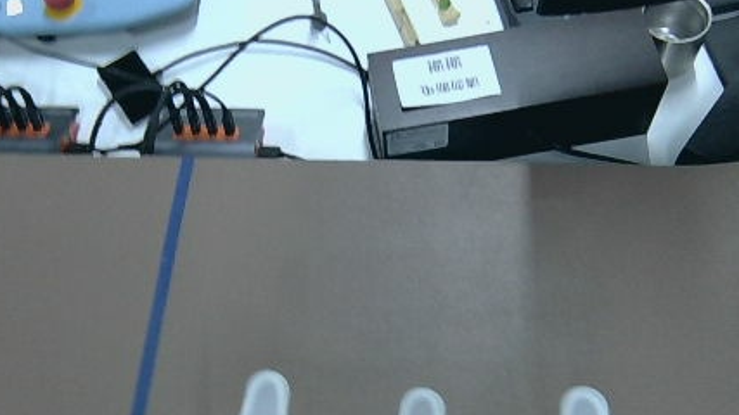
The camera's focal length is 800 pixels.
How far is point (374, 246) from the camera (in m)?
0.548
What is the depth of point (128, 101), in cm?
73.8
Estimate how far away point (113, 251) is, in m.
0.566
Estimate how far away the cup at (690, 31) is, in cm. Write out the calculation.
Physical size ≈ 4.8 cm
Endpoints: (658, 43), (711, 25)
Size in pixels = √((711 − 658)² + (43 − 25)²) = 56 px
Distance = focal length × physical size / size in pixels = 800 × 4.8 / 56 = 68.6 cm
